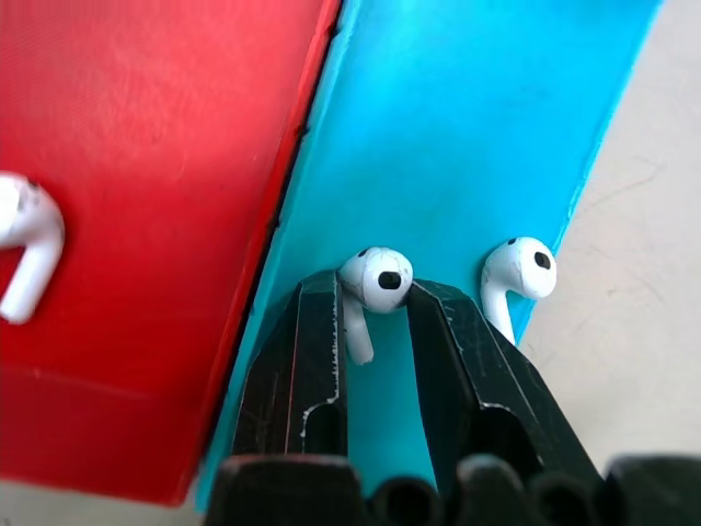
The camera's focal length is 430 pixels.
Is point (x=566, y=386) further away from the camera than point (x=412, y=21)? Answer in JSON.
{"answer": true}
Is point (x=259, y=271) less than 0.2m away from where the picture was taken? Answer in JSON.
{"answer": true}
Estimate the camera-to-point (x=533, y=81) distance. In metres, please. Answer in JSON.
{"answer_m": 0.113}
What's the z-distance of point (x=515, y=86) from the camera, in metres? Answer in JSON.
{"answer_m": 0.112}
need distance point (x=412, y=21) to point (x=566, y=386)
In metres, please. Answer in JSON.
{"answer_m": 0.116}
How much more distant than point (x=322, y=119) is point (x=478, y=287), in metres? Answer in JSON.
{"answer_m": 0.022}
